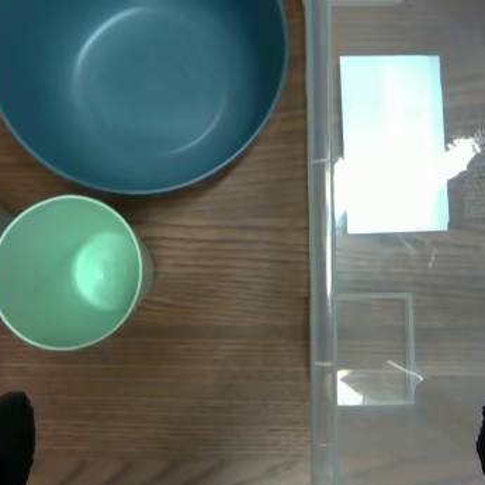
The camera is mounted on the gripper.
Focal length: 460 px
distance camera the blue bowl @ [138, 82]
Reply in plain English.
The blue bowl is at a depth of 314 mm.
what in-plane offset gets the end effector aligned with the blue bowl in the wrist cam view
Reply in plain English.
Along its own axes, the gripper should go toward the blue bowl by 85 mm to the left and 41 mm up.
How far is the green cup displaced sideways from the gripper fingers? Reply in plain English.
The left-right offset of the green cup with respect to the end effector is 125 mm to the left.
